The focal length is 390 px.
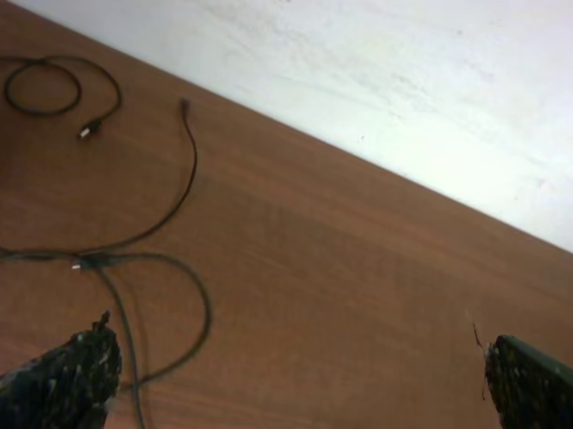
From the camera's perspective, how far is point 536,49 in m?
0.422

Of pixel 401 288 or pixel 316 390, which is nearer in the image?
pixel 316 390

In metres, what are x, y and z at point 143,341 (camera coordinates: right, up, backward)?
(-0.133, -0.119, -0.371)

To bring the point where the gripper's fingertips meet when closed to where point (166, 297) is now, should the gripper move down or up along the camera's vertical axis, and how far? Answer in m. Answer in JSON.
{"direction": "down", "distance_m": 0.050}

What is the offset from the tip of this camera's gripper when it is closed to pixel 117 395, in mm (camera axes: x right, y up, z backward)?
(-150, -122, -246)

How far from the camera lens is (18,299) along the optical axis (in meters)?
0.360

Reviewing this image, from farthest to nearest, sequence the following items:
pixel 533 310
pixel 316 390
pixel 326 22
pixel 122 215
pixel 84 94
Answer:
pixel 533 310, pixel 84 94, pixel 326 22, pixel 122 215, pixel 316 390

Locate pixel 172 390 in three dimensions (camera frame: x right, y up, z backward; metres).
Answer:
(-0.102, -0.159, -0.355)

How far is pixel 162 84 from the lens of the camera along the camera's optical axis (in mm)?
562

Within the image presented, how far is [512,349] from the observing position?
0.084 meters

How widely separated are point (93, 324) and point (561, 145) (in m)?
0.603

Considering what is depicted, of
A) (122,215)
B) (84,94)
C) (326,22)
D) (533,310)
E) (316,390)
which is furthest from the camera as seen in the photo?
(533,310)

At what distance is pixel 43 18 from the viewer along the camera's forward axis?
0.561 meters

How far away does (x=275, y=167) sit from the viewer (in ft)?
1.775

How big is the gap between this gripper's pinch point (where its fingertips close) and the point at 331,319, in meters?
0.359

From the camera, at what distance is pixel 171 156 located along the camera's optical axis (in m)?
0.497

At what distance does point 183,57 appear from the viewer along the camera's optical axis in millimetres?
557

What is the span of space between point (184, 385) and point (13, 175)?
28.1cm

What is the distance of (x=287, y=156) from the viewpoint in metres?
0.559

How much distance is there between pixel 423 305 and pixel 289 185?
23.7cm

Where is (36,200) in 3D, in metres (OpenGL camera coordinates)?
(-0.257, 0.014, -0.414)

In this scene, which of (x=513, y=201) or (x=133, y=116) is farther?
(x=513, y=201)

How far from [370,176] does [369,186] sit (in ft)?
0.068

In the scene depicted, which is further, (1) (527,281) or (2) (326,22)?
(1) (527,281)

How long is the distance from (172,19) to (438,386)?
1.855 ft

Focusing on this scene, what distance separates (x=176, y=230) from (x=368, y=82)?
310 mm

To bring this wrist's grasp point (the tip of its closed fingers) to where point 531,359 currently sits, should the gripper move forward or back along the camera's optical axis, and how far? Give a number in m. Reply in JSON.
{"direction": "back", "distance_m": 0.018}
